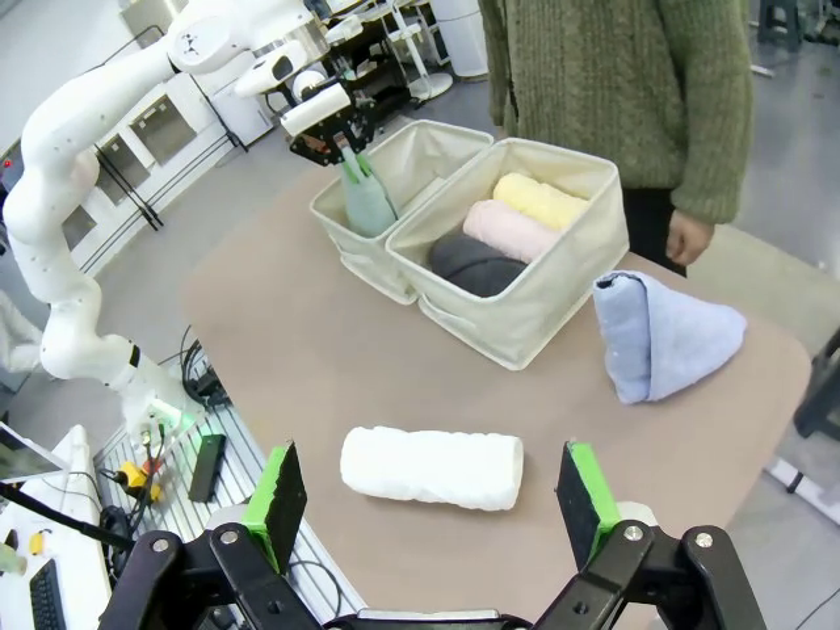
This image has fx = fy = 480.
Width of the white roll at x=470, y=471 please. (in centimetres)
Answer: About 8.0 cm.
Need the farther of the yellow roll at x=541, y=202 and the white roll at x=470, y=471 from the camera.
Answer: The yellow roll.
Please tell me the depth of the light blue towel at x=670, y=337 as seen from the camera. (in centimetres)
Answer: About 44.7 cm.
